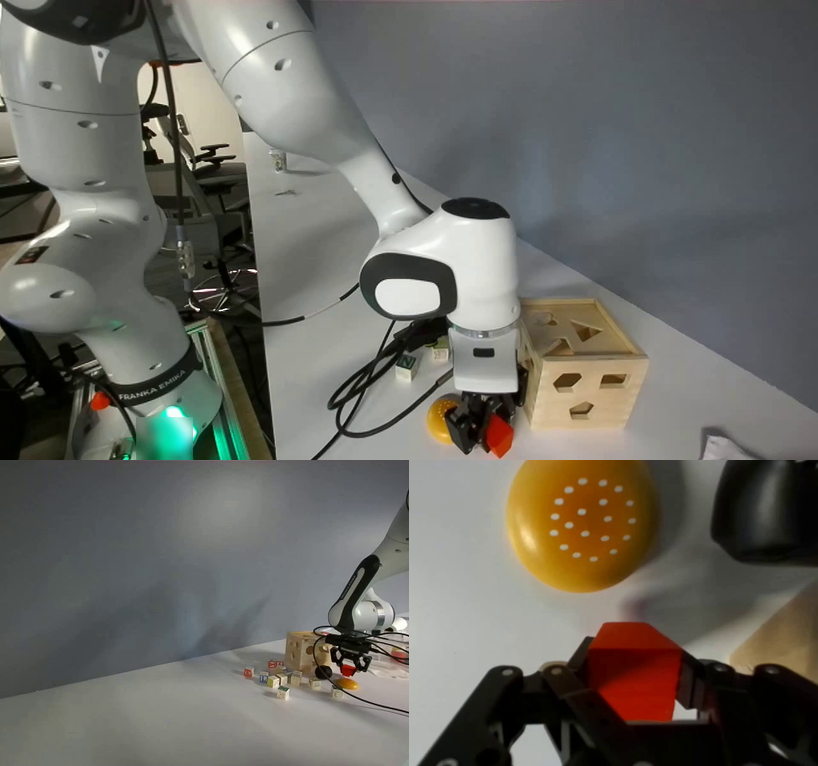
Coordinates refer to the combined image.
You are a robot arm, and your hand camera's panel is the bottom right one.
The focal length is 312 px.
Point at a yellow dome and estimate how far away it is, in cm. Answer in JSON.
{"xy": [582, 523], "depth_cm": 13.1}
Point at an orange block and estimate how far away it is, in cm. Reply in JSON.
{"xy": [633, 694], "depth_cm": 14.8}
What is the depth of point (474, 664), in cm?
19.1
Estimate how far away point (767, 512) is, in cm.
10.9
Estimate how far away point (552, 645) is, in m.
0.187
